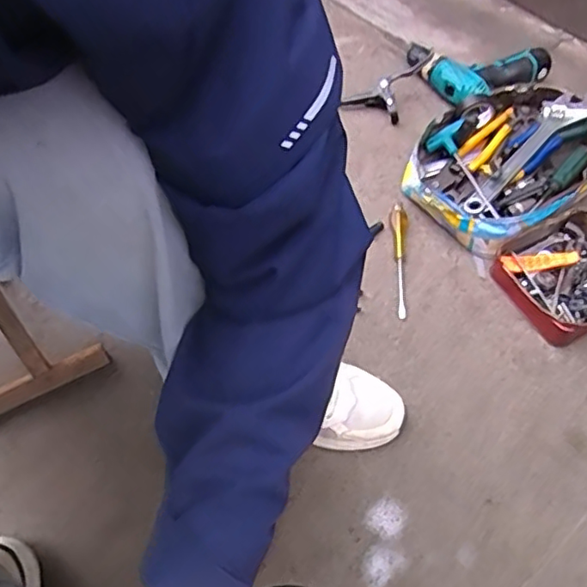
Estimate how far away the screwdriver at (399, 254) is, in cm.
84.3
